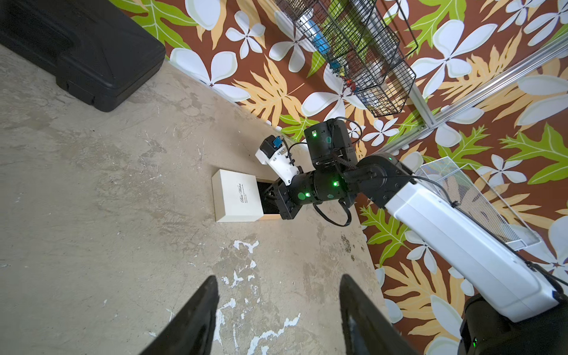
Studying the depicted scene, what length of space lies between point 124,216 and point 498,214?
0.909 m

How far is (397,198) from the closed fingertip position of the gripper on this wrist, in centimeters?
23.7

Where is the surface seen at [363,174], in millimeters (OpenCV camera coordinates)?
(119, 0, 290)

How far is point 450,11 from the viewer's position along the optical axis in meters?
0.503

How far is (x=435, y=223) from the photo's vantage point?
25.7 centimetres

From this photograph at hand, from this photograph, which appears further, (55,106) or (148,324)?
(55,106)

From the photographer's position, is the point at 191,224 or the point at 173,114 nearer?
the point at 191,224

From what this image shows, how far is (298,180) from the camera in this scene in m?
0.374

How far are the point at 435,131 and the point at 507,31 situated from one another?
32.0 cm

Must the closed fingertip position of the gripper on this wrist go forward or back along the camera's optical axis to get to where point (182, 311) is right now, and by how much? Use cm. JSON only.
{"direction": "back", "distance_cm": 2.4}

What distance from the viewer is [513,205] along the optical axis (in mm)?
564

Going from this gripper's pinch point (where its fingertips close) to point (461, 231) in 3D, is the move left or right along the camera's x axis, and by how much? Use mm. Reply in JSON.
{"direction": "right", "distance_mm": 220}

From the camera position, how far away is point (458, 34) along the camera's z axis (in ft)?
1.792

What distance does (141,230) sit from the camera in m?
0.291

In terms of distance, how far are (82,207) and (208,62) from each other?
0.435 meters

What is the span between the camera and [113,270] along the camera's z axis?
0.824 ft

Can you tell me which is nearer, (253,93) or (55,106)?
(55,106)

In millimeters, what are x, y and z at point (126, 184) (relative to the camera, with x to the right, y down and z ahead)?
(-238, 15, 304)

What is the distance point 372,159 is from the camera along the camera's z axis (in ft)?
0.970

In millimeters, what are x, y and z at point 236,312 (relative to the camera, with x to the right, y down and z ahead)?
(-75, 212, 328)

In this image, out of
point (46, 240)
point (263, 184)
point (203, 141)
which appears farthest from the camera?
point (263, 184)

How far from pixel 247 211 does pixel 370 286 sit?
1.689 feet

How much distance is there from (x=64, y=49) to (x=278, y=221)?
0.467 meters

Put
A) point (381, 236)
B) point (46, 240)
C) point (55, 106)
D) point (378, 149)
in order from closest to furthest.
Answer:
point (46, 240)
point (55, 106)
point (381, 236)
point (378, 149)

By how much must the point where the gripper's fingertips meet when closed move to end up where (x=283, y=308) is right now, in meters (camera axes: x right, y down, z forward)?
(0.002, 0.196, 0.296)

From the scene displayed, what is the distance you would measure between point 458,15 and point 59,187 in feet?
2.881

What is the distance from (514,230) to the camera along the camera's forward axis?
1.796 ft
